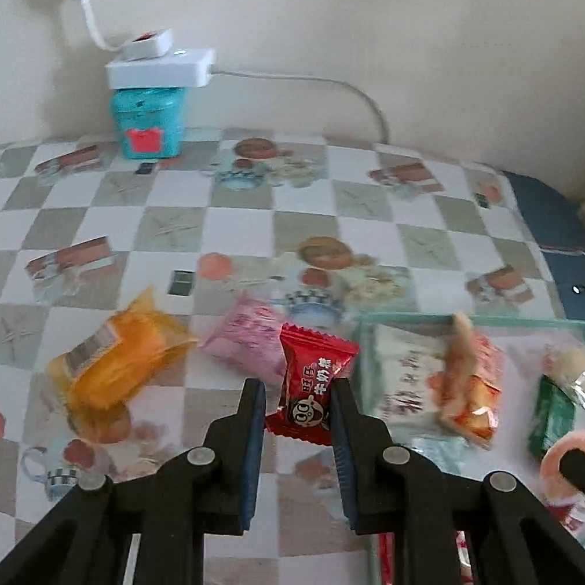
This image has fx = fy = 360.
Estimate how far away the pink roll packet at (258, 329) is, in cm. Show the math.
Real span ≈ 5.1 cm
Endpoints: (239, 367), (271, 306)
Apparent span = √((271 - 239)² + (367 - 306)²) = 69 px
Depth = focal length × real span / apparent span = 360 × 5.1 / 69 = 26.6 cm
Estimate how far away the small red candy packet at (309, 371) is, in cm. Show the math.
Real span ≈ 4.0 cm
Endpoints: (291, 437), (321, 333)
Apparent span = √((321 - 291)² + (437 - 333)²) = 108 px
Depth = focal length × real span / apparent span = 360 × 4.0 / 108 = 13.3 cm
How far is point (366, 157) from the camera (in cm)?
43.0
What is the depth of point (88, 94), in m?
0.356
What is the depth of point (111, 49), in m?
0.285
